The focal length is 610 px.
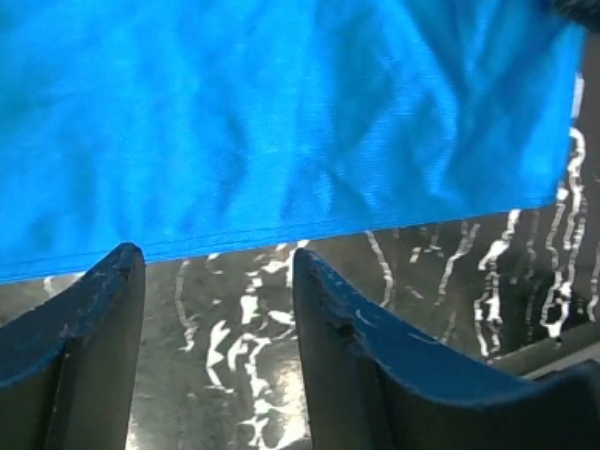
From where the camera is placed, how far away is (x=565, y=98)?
13.76 inches

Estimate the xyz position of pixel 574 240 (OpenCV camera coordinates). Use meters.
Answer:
(0.172, 0.009, 0.404)

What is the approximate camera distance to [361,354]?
85 millimetres

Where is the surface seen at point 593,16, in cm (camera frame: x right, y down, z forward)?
(14.3, -10.3, 30.5)

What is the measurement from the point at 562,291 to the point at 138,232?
0.964 feet

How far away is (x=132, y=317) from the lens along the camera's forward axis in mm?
130

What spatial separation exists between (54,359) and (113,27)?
0.541 ft

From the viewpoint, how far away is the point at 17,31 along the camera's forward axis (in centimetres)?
19.3

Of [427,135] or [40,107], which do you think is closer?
[40,107]

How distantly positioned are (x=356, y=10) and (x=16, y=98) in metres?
0.15

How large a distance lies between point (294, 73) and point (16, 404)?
21.6cm

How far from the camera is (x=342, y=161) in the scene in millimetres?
284

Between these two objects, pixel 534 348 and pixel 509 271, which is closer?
pixel 509 271

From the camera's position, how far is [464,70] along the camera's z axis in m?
0.31

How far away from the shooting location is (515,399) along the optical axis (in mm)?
46

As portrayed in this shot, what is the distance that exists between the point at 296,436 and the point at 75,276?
15.8 cm

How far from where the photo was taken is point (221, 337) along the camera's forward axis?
282mm

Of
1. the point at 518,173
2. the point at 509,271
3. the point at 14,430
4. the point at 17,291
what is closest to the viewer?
the point at 14,430

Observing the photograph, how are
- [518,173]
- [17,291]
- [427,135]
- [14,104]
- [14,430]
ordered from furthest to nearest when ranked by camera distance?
[518,173] > [427,135] > [17,291] > [14,104] > [14,430]

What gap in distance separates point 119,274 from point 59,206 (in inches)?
4.70

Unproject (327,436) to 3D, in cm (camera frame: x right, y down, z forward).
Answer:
(0.4, 3.6, 10.7)

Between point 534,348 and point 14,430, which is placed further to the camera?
point 534,348

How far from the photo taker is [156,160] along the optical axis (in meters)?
0.23
